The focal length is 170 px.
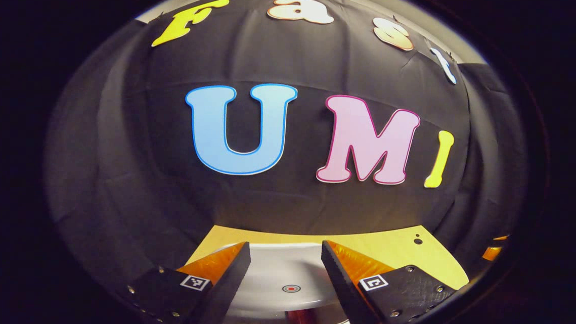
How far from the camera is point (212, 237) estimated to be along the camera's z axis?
0.58 metres

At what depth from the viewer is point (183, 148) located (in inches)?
18.47

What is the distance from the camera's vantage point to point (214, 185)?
0.53 m

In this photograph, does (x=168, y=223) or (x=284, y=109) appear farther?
(x=168, y=223)

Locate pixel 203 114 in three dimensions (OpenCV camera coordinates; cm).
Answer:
(-25.6, -16.7, 42.5)

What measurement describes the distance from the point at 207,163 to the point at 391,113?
2.085ft

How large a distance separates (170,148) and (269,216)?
0.47m

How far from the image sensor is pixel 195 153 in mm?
477

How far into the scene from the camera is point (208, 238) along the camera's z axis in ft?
1.87

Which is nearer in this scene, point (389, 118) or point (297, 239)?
point (389, 118)

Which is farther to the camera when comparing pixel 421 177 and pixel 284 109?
pixel 421 177

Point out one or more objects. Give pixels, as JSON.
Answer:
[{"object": "white lid", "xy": [290, 273]}]

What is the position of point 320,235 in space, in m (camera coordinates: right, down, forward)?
(0.143, 0.361, 0.629)

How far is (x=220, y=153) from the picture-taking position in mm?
475

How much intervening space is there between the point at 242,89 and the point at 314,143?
282 millimetres

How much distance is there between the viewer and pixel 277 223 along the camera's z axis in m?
0.60

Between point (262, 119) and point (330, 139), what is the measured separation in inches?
8.42

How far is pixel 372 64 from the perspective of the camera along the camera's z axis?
39.1cm
